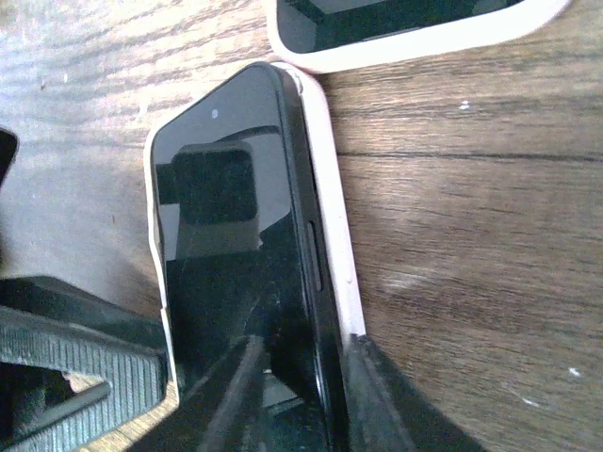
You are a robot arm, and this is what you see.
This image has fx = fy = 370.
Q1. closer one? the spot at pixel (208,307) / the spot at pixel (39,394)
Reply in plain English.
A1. Pretty sure it's the spot at pixel (208,307).

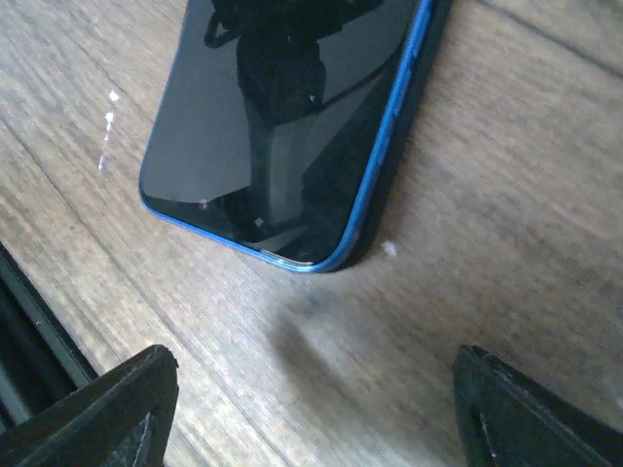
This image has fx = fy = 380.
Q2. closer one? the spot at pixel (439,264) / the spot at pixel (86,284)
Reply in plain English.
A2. Pretty sure it's the spot at pixel (439,264).

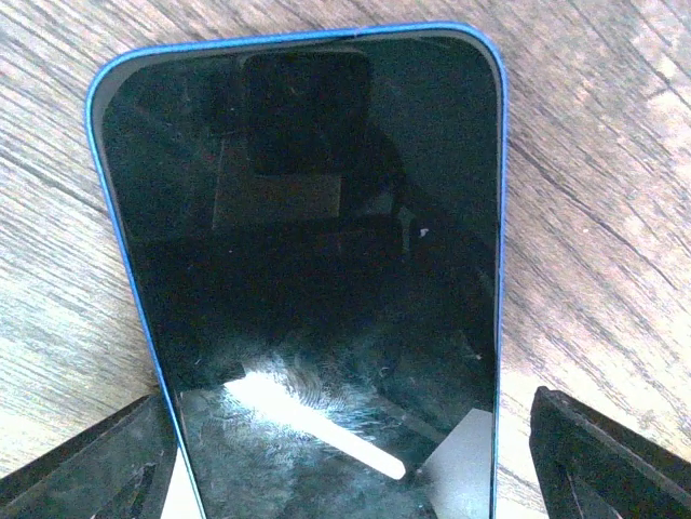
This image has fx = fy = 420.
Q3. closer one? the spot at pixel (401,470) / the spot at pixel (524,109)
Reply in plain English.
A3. Pretty sure it's the spot at pixel (524,109).

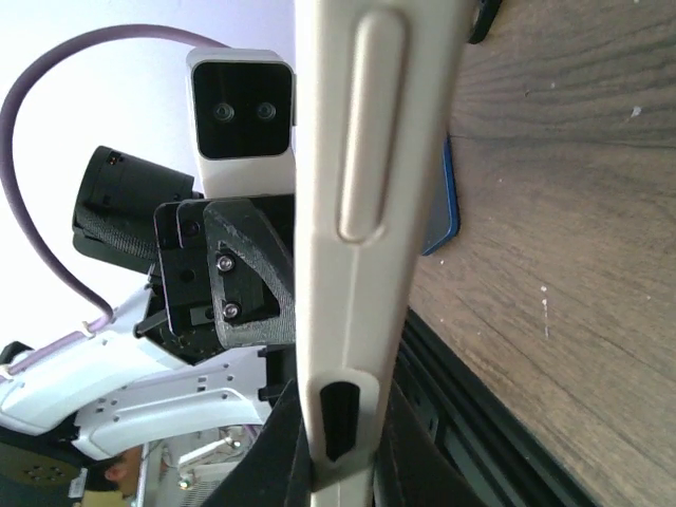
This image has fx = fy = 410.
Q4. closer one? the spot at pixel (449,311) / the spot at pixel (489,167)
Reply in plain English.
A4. Pretty sure it's the spot at pixel (489,167).

